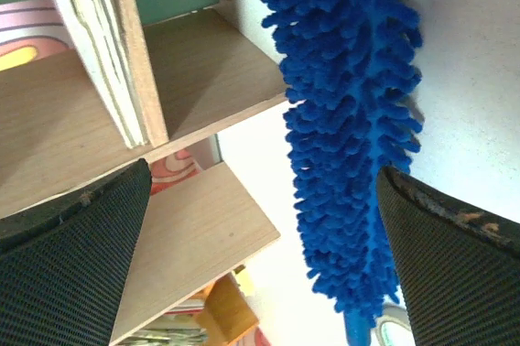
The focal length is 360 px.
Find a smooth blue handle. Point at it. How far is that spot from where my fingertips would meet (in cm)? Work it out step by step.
Where the fingertips would meet: pixel (263, 172), depth ≈ 14.9 cm
Smooth blue handle: pixel (356, 323), depth ≈ 32.2 cm
Ahead = object depth − fingertip depth = 32.2 − 14.9 = 17.3 cm
Right of the fingertips ≈ 8.1 cm
Down from the fingertips ≈ 15.6 cm
Total distance = √(ahead² + right² + down²) = √(17.3² + 8.1² + 15.6²) = 24.7 cm
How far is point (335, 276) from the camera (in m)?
0.269
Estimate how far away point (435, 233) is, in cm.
9.9
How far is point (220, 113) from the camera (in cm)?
26.5
